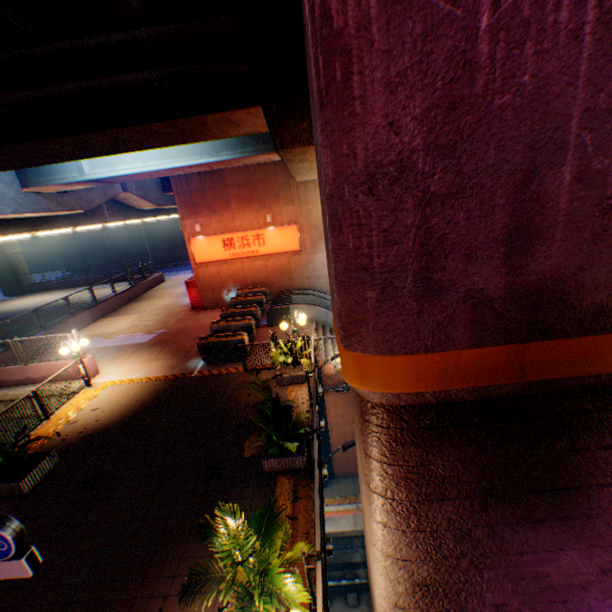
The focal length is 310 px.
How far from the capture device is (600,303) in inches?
80.7

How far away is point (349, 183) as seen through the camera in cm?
190

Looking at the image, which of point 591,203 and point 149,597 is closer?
point 591,203

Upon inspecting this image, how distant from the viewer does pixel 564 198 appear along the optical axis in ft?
6.02

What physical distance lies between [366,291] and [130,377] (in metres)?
13.6

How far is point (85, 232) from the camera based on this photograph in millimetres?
43156

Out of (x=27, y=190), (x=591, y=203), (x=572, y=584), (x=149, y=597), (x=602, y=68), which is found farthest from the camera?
(x=27, y=190)

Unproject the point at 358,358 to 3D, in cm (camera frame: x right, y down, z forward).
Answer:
(40, 40, 233)

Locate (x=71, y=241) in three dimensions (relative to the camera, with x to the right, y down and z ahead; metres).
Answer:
(-33.64, -9.25, 43.84)

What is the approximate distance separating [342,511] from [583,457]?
40.9ft

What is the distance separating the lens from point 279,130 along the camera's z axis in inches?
165

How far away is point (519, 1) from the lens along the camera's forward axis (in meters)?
1.53

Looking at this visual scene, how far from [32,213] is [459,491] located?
590 inches

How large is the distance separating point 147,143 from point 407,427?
7.64 metres

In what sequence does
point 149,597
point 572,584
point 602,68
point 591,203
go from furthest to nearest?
point 149,597 → point 572,584 → point 591,203 → point 602,68

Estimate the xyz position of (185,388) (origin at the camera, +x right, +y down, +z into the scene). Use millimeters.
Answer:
(-4483, 3090, 11430)

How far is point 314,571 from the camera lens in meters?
5.30

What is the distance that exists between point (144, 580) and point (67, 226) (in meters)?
15.1

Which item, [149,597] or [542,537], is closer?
[542,537]

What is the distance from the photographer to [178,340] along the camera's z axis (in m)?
15.9

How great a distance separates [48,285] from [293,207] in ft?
108

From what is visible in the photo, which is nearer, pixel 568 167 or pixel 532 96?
pixel 532 96

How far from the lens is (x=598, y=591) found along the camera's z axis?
313cm
